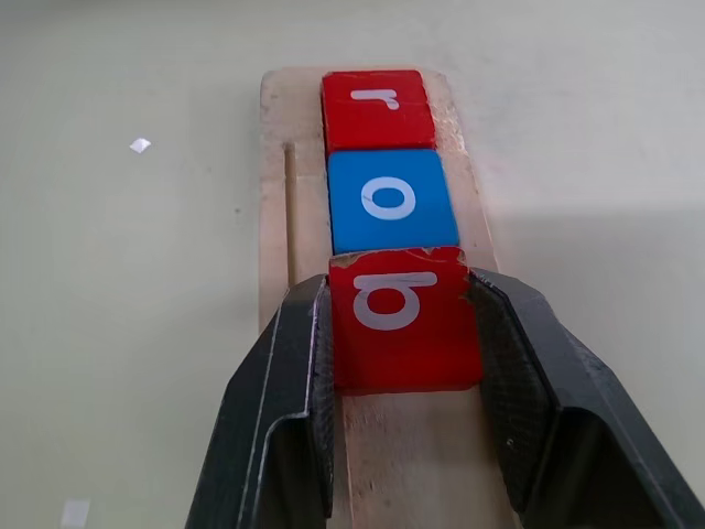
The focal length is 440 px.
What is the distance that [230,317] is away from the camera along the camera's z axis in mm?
109

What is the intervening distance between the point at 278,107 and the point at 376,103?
0.103 ft

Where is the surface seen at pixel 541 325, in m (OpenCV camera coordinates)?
(0.032, 0.010, 0.070)

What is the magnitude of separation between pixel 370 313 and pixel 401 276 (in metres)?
0.011

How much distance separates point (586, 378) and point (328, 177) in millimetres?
80

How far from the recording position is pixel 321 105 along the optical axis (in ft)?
0.445

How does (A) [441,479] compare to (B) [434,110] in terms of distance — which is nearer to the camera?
(A) [441,479]

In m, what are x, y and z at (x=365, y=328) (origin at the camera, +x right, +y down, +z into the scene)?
(0.004, 0.014, 0.091)

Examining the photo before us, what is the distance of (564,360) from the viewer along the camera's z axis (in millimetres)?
64

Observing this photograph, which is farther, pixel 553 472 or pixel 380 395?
pixel 380 395

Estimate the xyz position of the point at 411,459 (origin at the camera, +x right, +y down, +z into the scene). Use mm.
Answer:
(14, 41, 92)

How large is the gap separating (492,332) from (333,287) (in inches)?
1.35

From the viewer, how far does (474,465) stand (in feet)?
0.300

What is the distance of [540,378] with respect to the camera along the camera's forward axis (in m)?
0.062

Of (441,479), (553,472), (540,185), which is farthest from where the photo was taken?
(540,185)

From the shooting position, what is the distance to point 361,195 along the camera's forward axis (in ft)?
0.378

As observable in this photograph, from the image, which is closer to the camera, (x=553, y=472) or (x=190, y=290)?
(x=553, y=472)

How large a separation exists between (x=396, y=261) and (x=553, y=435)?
0.158 feet

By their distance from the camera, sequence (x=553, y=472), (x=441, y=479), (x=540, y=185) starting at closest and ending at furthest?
(x=553, y=472), (x=441, y=479), (x=540, y=185)

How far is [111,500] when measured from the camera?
0.090 meters

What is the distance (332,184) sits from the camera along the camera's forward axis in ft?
0.384

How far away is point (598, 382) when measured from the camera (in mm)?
61

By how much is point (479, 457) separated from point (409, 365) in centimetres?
2.7
